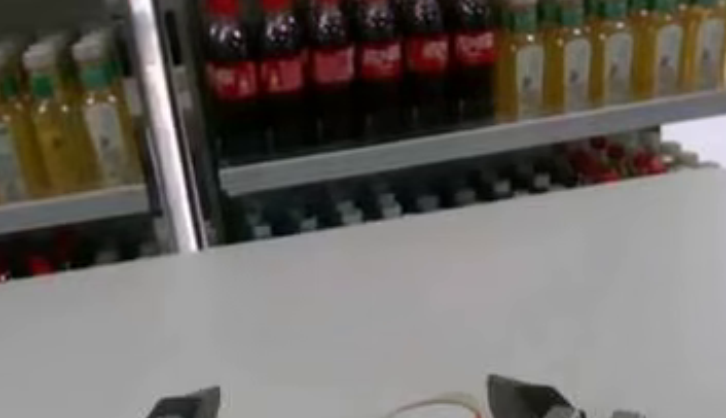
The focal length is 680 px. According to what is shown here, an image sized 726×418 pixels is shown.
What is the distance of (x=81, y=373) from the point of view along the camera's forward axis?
1.220 feet

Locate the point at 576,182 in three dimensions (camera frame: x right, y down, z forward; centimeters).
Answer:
(38.0, -4.6, 123.3)

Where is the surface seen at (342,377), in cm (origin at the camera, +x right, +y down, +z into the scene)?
(-1.1, 8.7, 34.8)

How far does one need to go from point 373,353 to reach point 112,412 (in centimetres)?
13.9

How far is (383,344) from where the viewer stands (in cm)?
37.5

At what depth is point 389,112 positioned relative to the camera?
102.5 cm

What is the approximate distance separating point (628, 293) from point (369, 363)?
16.3 centimetres

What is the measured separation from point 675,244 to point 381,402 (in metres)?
0.250

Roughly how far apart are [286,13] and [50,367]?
697mm

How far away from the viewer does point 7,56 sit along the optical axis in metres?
0.960

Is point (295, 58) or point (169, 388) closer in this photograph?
point (169, 388)

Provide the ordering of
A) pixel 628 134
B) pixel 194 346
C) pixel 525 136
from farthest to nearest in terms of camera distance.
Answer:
pixel 628 134 > pixel 525 136 > pixel 194 346

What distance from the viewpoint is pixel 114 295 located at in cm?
46.1

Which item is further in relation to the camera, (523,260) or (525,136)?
(525,136)

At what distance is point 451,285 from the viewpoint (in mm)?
435

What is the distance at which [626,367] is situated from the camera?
33.5cm

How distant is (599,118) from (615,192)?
1.764 ft

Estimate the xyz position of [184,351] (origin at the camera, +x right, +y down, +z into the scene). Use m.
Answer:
(-0.103, 0.082, 0.386)

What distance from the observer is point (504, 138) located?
1.037 meters

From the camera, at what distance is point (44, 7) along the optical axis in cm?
120.3

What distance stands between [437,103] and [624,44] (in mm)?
298

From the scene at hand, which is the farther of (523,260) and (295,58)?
(295,58)

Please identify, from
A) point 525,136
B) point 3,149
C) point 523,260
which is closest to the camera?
point 523,260
